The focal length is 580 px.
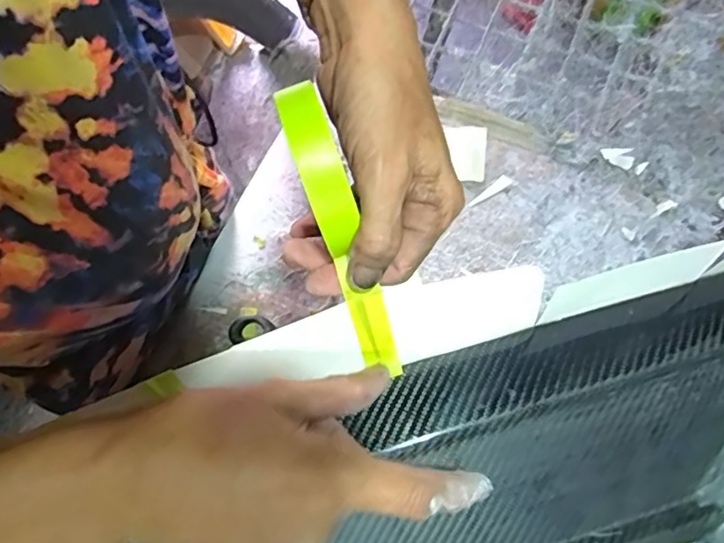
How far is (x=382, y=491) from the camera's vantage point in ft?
0.739

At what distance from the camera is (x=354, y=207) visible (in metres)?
0.248

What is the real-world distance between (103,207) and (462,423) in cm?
24.5

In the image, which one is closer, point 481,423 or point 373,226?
point 373,226

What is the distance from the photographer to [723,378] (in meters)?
0.337

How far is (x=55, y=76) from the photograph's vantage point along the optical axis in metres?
0.278

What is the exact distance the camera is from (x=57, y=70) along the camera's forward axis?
278 millimetres

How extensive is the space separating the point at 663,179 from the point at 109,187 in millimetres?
609

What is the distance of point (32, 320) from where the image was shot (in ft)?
1.138

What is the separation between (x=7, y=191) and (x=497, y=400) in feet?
0.858

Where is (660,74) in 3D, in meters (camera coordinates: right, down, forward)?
(0.373, -0.247, 0.729)

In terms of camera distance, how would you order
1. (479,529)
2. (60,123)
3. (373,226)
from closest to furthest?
(373,226) → (60,123) → (479,529)

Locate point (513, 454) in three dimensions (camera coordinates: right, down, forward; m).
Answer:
(0.084, 0.102, 0.325)

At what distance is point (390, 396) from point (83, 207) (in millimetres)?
205

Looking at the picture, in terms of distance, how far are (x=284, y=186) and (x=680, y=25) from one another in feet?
1.786

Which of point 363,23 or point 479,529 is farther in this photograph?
point 479,529

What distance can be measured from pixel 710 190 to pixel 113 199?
0.643m

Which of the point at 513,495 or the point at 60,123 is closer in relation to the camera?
the point at 60,123

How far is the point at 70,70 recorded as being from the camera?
28.6cm

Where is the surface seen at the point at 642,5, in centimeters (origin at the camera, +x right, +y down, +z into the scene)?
(36.7, -34.7, 76.2)

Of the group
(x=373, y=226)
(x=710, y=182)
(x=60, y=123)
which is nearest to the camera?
(x=373, y=226)

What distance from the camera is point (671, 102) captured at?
716 mm

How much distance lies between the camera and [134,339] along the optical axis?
1.903 feet
